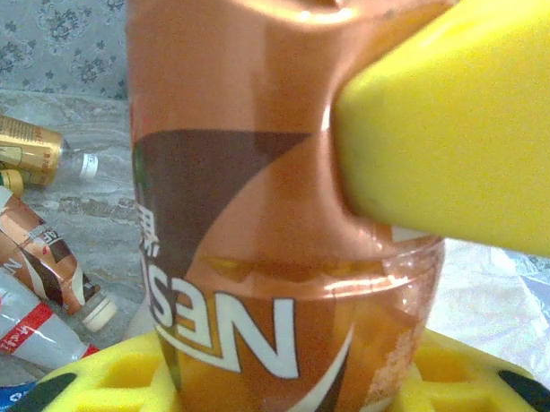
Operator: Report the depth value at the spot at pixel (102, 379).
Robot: The spot at pixel (102, 379) appears at a camera distance of 63 mm.
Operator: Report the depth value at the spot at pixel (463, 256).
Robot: The spot at pixel (463, 256) appears at a camera distance of 341 mm.
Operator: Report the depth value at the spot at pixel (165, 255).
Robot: The spot at pixel (165, 255) appears at a camera distance of 54 mm.
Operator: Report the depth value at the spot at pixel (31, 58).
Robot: The spot at pixel (31, 58) appears at a camera distance of 486 mm.
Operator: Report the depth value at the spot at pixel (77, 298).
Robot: The spot at pixel (77, 298) appears at a camera distance of 332 mm.
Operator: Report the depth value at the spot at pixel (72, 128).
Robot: The spot at pixel (72, 128) appears at a camera distance of 504 mm.
